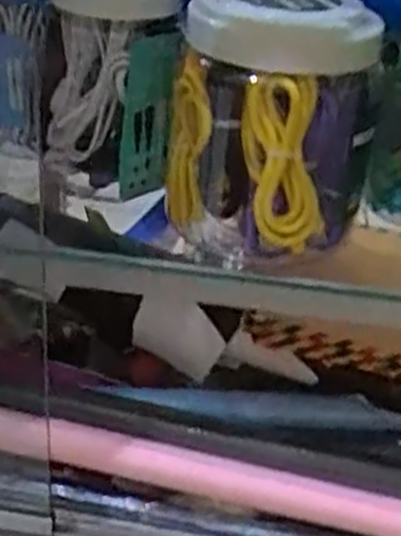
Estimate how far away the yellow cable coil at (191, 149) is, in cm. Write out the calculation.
Opposite edges: (196, 53), (182, 228)
Physical size ≈ 12.9 cm
Apparent size = √((196 − 182)² + (228 − 53)²) = 176 px
Focal length ≈ 820 px
Depth = focal length × physical size ÷ apparent size = 820 × 12.9 ÷ 176 = 60.1 cm
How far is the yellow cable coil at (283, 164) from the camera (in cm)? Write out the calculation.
Opposite edges: (280, 75), (289, 252)
Physical size ≈ 11.6 cm
Apparent size = √((289 − 280)² + (252 − 75)²) = 177 px
Depth = focal length × physical size ÷ apparent size = 820 × 11.6 ÷ 177 = 53.7 cm
